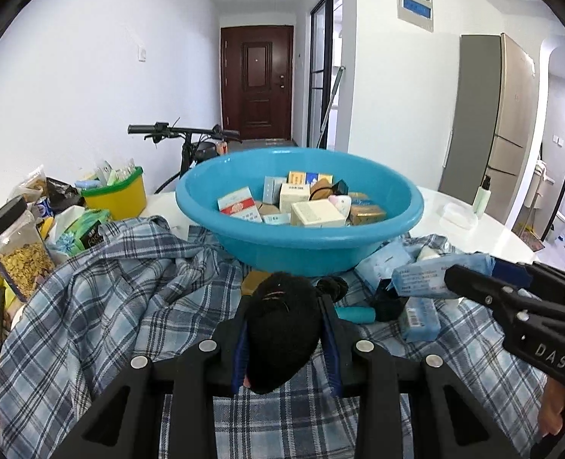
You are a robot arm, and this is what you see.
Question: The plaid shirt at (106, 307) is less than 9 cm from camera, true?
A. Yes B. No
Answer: B. No

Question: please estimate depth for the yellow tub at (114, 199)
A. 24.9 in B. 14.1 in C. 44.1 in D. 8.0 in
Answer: B. 14.1 in

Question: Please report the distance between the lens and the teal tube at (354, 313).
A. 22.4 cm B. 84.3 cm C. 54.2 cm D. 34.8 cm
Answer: A. 22.4 cm

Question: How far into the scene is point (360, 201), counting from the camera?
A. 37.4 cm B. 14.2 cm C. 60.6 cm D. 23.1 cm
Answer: A. 37.4 cm

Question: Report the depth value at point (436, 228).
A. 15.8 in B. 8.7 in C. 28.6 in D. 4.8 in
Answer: A. 15.8 in

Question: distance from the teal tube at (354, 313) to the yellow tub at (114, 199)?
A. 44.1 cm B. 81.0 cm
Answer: A. 44.1 cm

